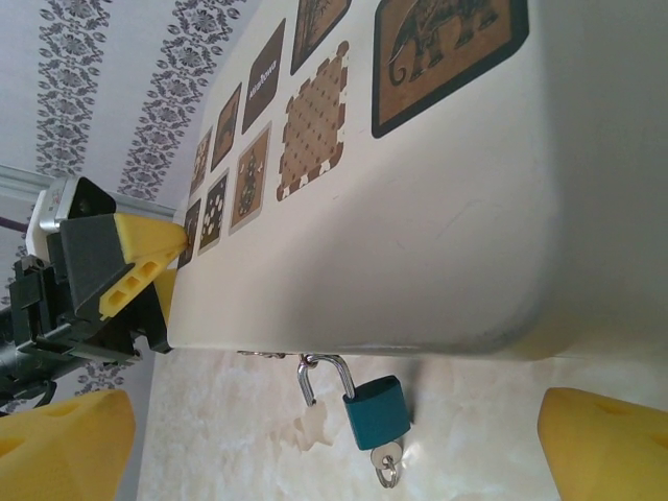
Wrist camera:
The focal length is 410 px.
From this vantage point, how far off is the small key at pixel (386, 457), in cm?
18.8 cm
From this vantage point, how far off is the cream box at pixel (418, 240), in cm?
7.6 cm
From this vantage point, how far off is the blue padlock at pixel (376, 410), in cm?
16.7 cm
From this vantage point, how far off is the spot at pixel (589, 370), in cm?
12.4 cm
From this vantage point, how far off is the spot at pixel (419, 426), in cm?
17.6 cm
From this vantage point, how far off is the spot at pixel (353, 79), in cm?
10.8 cm
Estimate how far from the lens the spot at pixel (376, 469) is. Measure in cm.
19.2 cm
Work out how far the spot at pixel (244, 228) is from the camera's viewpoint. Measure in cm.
16.0 cm
